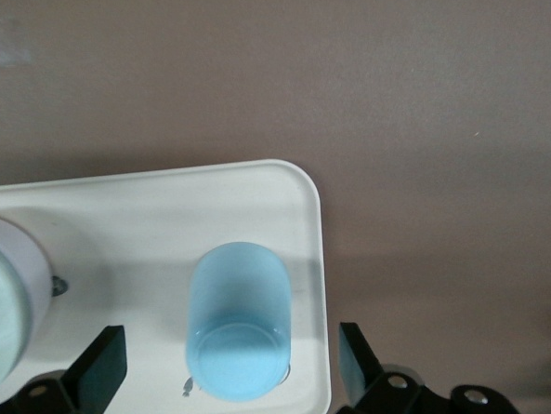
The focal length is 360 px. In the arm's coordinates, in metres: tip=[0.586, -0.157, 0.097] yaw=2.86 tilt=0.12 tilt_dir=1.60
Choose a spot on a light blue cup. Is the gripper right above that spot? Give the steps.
Light blue cup: at (238, 349)
Going straight down, the gripper lands at: (235, 294)
Offset right in the picture ~ 0.001 m
Offset up in the picture ~ -0.018 m
Picture right, in the arm's axes = (cos(yaw), sin(yaw)) = (cos(2.86), sin(2.86)) = (-0.961, 0.278)
Picture up, in the arm's axes = (-sin(yaw), cos(yaw)) = (-0.278, -0.961)
Move = offset right * picture right + offset up * picture up = 0.001 * (-0.961, 0.278) + (-0.018) * (-0.278, -0.961) = (0.004, 0.018) m
New position = tip + move = (0.586, -0.157) + (0.004, 0.018) = (0.590, -0.139) m
Distance to move = sqrt(0.004**2 + 0.018**2) = 0.018 m
Lined up (within 0.02 m)? 0.018 < 0.02, so yes
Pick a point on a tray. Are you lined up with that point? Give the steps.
Tray: at (126, 237)
Going straight down, the gripper lands at: (235, 294)
Offset right in the picture ~ -0.079 m
Offset up in the picture ~ 0.014 m
Picture right, in the arm's axes = (cos(yaw), sin(yaw)) = (cos(2.86), sin(2.86)) = (-0.961, 0.278)
Picture up, in the arm's axes = (-sin(yaw), cos(yaw)) = (-0.278, -0.961)
Move = offset right * picture right + offset up * picture up = -0.079 * (-0.961, 0.278) + 0.014 * (-0.278, -0.961) = (0.072, -0.035) m
New position = tip + move = (0.586, -0.157) + (0.072, -0.035) = (0.658, -0.192) m
Distance to move = sqrt(0.072**2 + (-0.035)**2) = 0.080 m
Lined up (within 0.02 m)? 0.080 >= 0.02, so no
